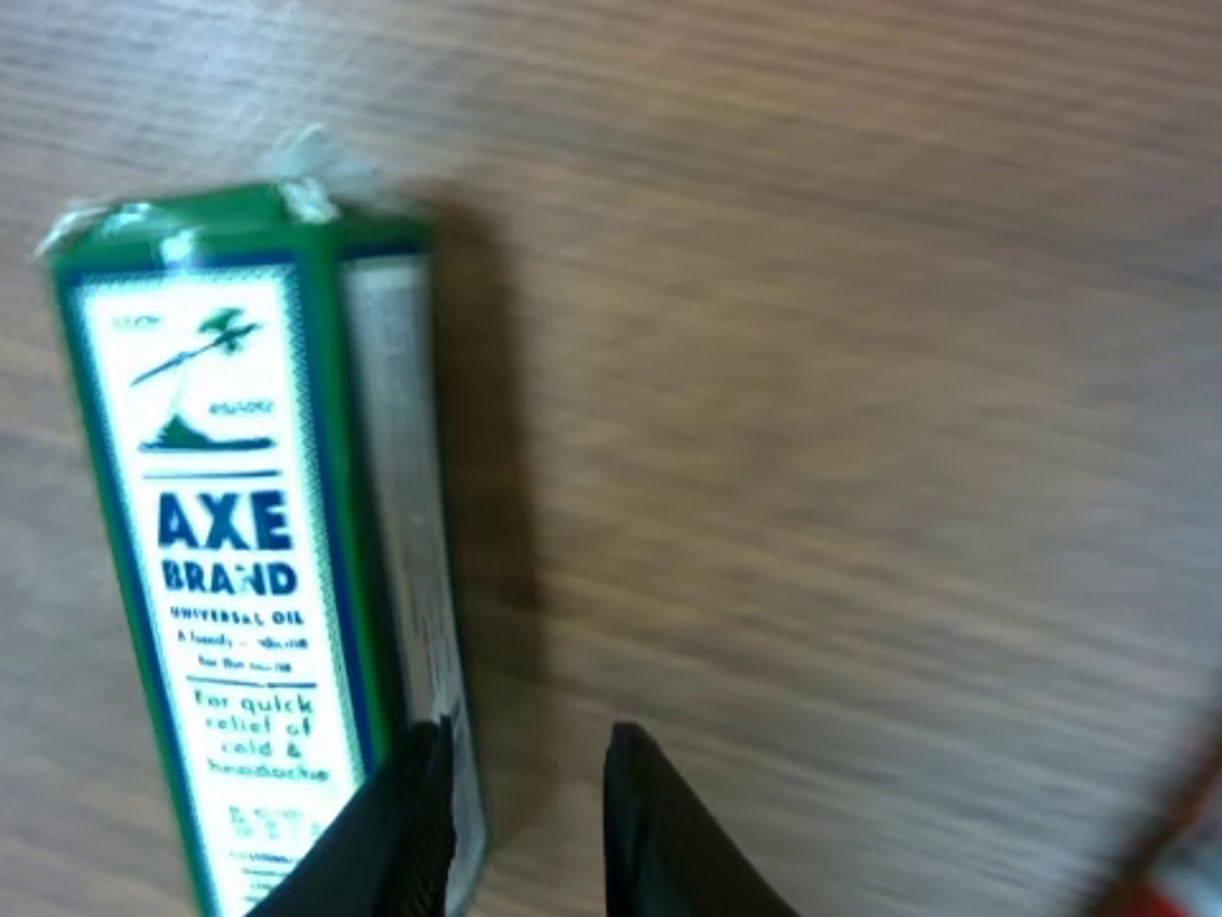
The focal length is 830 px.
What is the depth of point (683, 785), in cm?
7.5
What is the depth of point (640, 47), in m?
0.092
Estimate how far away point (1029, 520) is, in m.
0.098
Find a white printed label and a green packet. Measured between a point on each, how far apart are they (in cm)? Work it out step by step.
White printed label: pixel (192, 332), depth ≈ 8.3 cm
Green packet: pixel (238, 291), depth ≈ 8.1 cm
Difference across the image ≈ 0.6 cm
Depth difference = 8.3 − 8.1 = 0.2 cm
Distance = √(difference across the image² + depth difference²) = √(0.6² + 0.2²) = 0.6 cm
